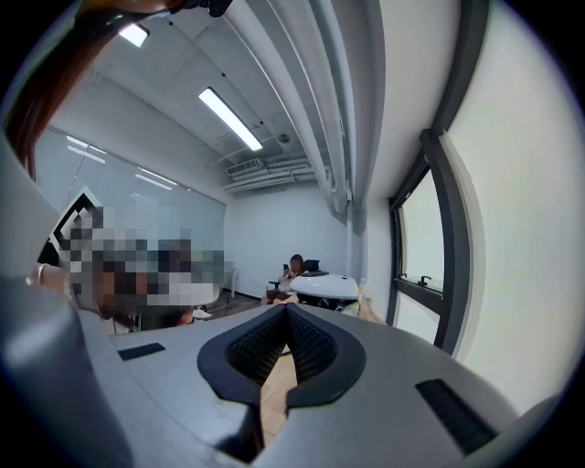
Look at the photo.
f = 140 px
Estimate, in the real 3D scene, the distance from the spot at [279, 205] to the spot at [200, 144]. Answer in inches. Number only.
91.0
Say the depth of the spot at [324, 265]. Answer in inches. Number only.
99.3
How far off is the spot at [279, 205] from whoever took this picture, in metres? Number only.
3.062
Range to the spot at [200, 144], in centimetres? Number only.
244.0
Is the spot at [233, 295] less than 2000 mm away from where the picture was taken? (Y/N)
N
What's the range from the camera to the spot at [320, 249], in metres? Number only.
2.606
